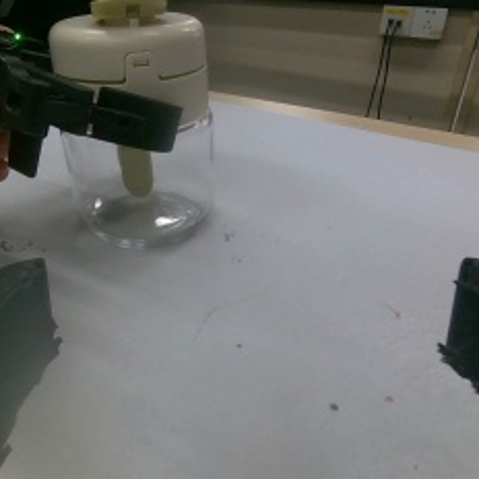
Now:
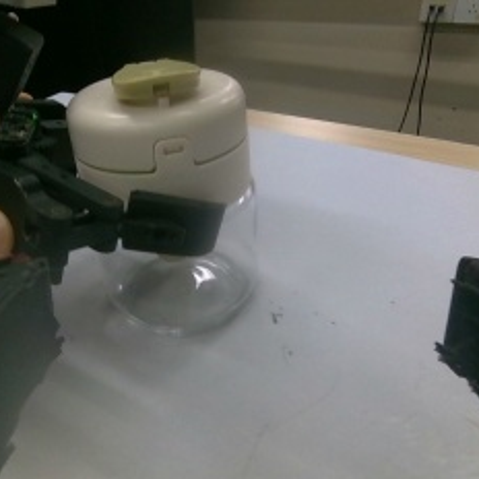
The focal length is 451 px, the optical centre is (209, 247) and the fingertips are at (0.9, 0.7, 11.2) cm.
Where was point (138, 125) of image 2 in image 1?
[112, 40]
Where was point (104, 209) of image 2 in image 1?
[77, 93]
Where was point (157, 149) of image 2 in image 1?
[128, 61]
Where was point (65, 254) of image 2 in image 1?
[43, 129]
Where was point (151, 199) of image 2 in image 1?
[118, 93]
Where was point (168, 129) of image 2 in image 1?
[137, 44]
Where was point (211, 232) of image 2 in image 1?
[169, 129]
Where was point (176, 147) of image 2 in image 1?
[143, 61]
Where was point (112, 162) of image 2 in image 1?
[87, 72]
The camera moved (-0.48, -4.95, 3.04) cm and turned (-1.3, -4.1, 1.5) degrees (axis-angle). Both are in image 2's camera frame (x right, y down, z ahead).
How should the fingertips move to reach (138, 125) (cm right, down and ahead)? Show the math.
In image 1: (112, 40)
Lens distortion: small
With the camera's turn undone = (112, 40) rotated by (1.3, 4.1, -1.5) degrees = (139, 33)
Shift in y = 33 − 125 = -92 px
Pixels from centre = 33 − 247 = -214 px
Depth = (focal length × move down − pixels from centre × move ahead) / shift = (451 × (-4.95) − (-214) × 3.04) / (-92) = (-2232.45 − (-650.56)) / (-92) = -1581.89 / (-92) = 17.2 cm
Right of the camera = (x − centre x) × depth / focal length = (138 − 209) × 17.2 / 451 = -2.7 cm
Down from the camera = (y − centre y) × depth / focal length = (125 − 247) × 17.2 / 451 = -4.7 cm
From the fingertips = (right, down, depth) − fingertips = (-2.7, -4.7, 17.2) − (0.9, 0.7, 11.2) = (-3.6, -5.4, 6.0) cm
Between the fingers? no
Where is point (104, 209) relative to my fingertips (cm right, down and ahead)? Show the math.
In image 1: (77, 93)
Lens distortion: small
With the camera's turn undone = (77, 93) rotated by (1.3, 4.1, -1.5) degrees = (106, 88)
Shift in y = 88 − 209 = -121 px
Pixels from centre = 88 − 247 = -159 px
Depth = (focal length × move down − pixels from centre × move ahead) / shift = (451 × (-4.95) − (-159) × 3.04) / (-121) = (-2232.45 − (-483.36)) / (-121) = -1749.09 / (-121) = 14.5 cm
Right of the camera = (x − centre x) × depth / focal length = (104 − 209) × 14.5 / 451 = -3.4 cm
Down from the camera = (y − centre y) × depth / focal length = (209 − 247) × 14.5 / 451 = -1.2 cm
From the fingertips = (right, down, depth) − fingertips = (-3.4, -1.2, 14.5) − (0.9, 0.7, 11.2) = (-4.3, -1.9, 3.3) cm
Between the fingers? no
